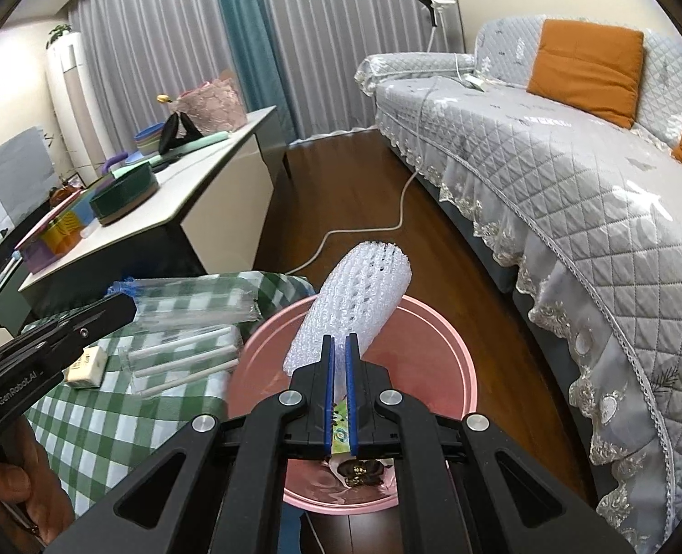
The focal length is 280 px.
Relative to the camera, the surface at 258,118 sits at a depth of 85cm.
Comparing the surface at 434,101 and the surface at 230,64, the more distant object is the surface at 230,64.
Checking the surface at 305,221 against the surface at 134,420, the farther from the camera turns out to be the surface at 305,221.
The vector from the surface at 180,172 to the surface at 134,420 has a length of 47cm.
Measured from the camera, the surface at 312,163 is 156cm away.
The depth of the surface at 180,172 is 48cm.
